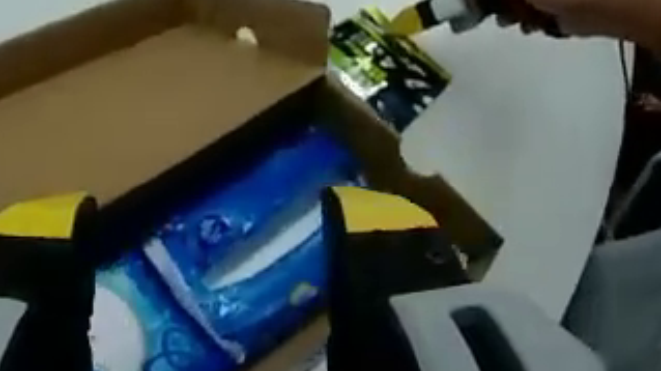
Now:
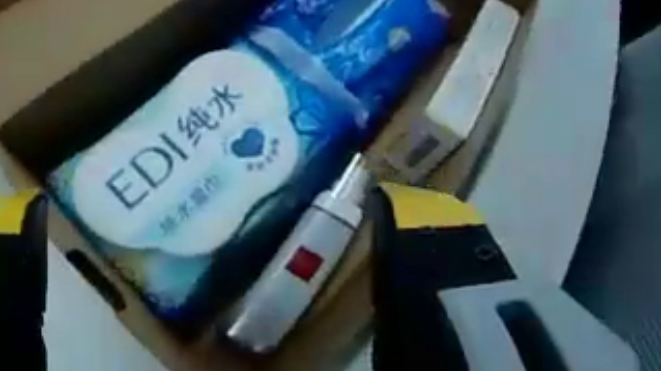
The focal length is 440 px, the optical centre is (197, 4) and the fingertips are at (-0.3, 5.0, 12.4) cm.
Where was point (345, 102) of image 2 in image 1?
[218, 347]
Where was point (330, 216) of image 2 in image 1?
out of view
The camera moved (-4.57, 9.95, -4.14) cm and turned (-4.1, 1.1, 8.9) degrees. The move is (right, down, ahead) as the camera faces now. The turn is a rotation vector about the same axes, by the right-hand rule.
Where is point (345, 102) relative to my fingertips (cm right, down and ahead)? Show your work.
In image 1: (218, 347)
Lens distortion: too large to triangulate
Estimated depth ≈ 21.9 cm
Right of the camera ≈ 7.8 cm
Down from the camera ≈ 5.2 cm
Offset = (right, down, depth) - fingertips = (7.8, 5.2, 21.9) - (-0.3, 5.0, 12.4) = (8.1, 0.2, 9.5) cm
Is that point where the fingertips would close? no
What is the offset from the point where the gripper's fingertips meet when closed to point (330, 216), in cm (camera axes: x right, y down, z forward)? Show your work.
In image 1: out of view, so can't triangulate
Estimated depth ≈ 19.2 cm
Right of the camera ≈ 6.5 cm
Down from the camera ≈ 10.5 cm
Offset = (right, down, depth) - fingertips = (6.5, 10.5, 19.2) - (-0.3, 5.0, 12.4) = (6.8, 5.5, 6.8) cm
Is that point where the fingertips would close? no
